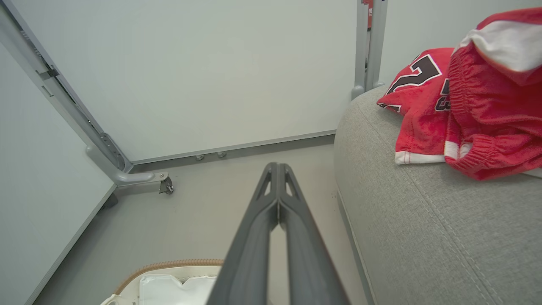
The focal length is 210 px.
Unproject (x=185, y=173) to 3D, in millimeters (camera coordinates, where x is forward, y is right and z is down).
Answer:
(889, -364, 94)

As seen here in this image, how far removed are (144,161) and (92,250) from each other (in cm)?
37.1

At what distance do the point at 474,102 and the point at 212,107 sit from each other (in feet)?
2.26

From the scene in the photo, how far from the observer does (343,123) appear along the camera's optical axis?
447mm

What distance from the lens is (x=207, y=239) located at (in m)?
0.62

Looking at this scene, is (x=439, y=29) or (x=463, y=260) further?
(x=439, y=29)

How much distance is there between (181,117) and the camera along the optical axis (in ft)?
2.51

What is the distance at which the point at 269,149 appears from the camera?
89.2 centimetres

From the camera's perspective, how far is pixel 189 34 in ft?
1.98

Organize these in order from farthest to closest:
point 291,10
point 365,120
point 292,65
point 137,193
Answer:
1. point 137,193
2. point 292,65
3. point 291,10
4. point 365,120

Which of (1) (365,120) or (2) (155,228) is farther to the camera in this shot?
(2) (155,228)

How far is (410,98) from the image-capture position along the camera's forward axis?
277mm

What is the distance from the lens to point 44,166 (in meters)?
0.56

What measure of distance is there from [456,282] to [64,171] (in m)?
0.91

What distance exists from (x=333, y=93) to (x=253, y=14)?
1.136 ft

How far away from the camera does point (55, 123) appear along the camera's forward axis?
1.974 ft

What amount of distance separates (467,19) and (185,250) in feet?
3.45

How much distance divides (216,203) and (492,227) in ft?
2.22

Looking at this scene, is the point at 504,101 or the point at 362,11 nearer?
the point at 504,101

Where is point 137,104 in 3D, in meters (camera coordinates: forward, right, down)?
(0.733, -0.475, -0.167)

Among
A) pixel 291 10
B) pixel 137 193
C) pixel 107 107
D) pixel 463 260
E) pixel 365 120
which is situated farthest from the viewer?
pixel 137 193

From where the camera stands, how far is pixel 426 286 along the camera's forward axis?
197 millimetres

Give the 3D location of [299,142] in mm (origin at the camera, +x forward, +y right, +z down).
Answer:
(888, 122, -36)
